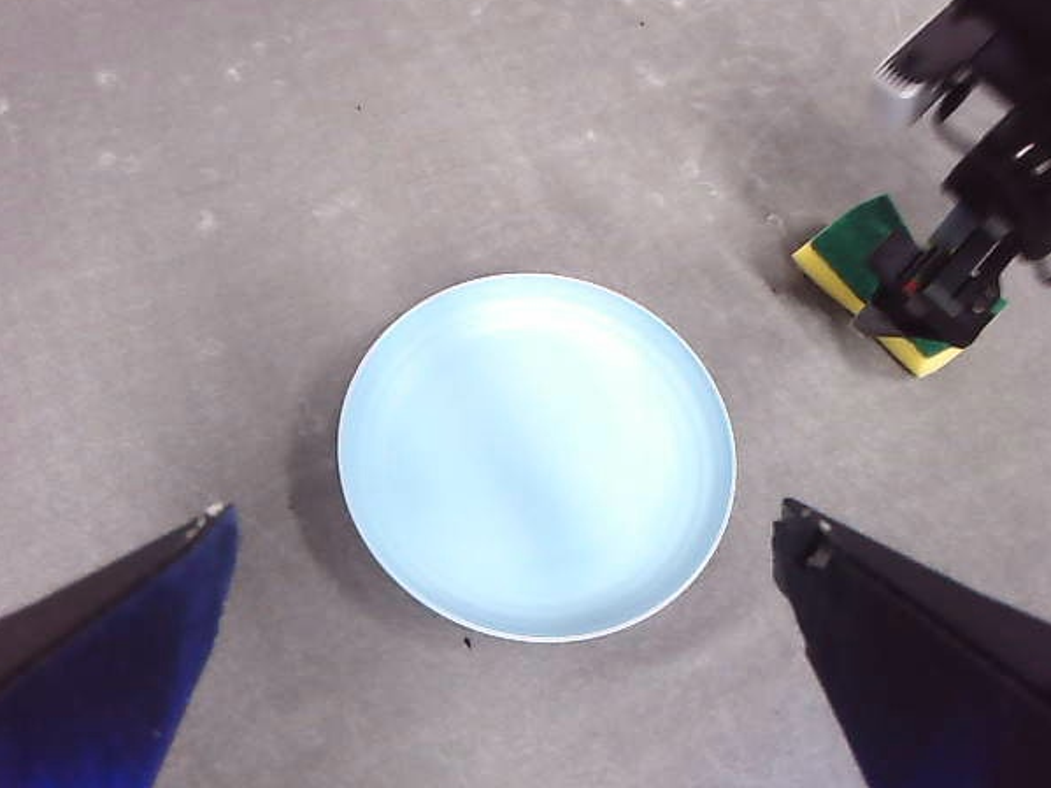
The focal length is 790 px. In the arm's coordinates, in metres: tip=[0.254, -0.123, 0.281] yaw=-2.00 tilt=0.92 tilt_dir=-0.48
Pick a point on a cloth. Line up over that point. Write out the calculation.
Cloth: at (860, 253)
Spot straight below the gripper: (474, 765)
Offset right in the picture ≈ 0.220 m
Offset up in the picture ≈ 0.268 m
Picture right, in the arm's axes = (cos(yaw), sin(yaw)) = (cos(-2.00), sin(-2.00)) = (-0.416, -0.909)
Picture up, in the arm's axes = (-sin(yaw), cos(yaw)) = (0.909, -0.416)
Move = offset right × picture right + offset up × picture up = 0.220 × (-0.416, -0.909) + 0.268 × (0.909, -0.416) = (0.152, -0.311) m
New position = tip + move = (0.254, -0.123) + (0.152, -0.311) = (0.406, -0.434) m
Distance to move = √(0.152² + (-0.311)²) = 0.346 m
Lined up before the move (within 0.02 m)? 0.346 ≥ 0.02, so no
